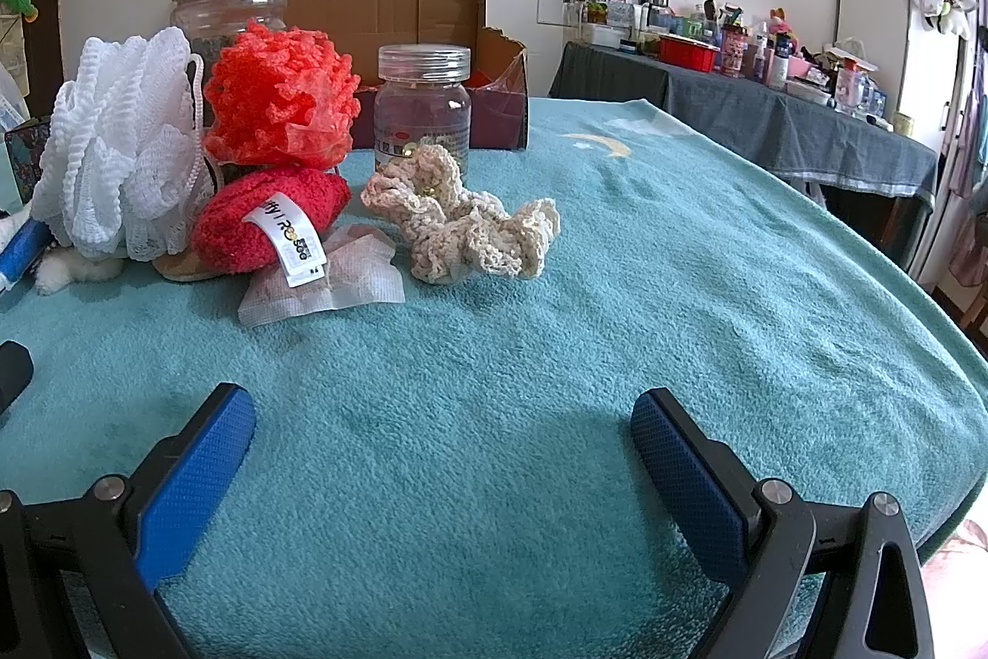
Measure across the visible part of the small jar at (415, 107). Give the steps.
True size ≈ 4.4 cm
Endpoints: (373, 105), (472, 110)
Size in the image = √((472 - 373)² + (110 - 105)²) = 99 px
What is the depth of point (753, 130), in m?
0.759
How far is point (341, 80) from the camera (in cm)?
13.9
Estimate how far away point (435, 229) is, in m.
0.163
